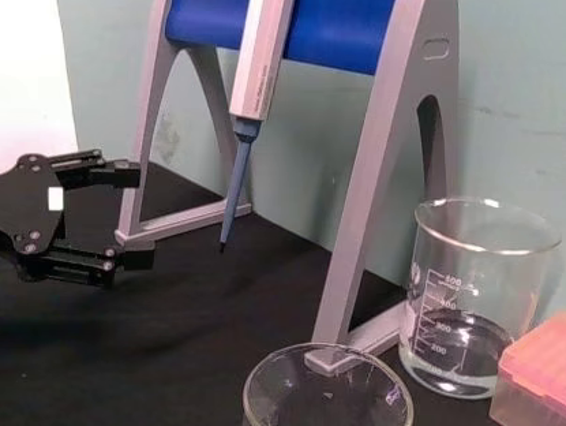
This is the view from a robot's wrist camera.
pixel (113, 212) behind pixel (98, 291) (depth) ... 6.6 inches
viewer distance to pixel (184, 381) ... 14.5 inches
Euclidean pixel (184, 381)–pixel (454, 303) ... 7.5 inches
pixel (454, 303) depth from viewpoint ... 13.3 inches
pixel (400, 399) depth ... 5.8 inches
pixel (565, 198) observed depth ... 14.8 inches
